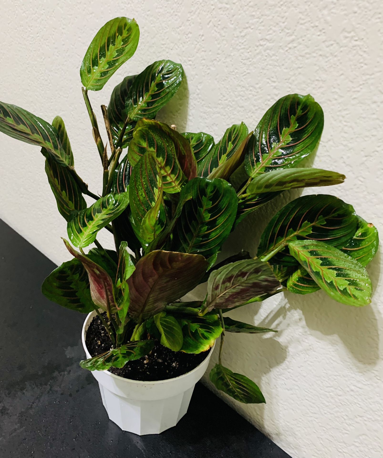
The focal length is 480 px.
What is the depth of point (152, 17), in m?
0.49
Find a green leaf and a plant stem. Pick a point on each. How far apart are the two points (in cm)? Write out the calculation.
Green leaf: at (307, 226), depth ≈ 42.4 cm
Plant stem: at (93, 124), depth ≈ 46.2 cm
Difference in the image plane ≈ 22.2 cm
Depth difference = 46.2 - 42.4 = 3.8 cm
Total distance = √(difference in the image plane² + depth difference²) = √(22.2² + 3.8²) = 22.5 cm
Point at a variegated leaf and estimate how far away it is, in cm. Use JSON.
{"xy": [285, 135], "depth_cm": 42.3}
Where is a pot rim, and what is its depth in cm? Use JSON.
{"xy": [131, 379], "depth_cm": 47.9}
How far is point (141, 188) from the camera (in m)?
0.41
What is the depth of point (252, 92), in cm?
44.7
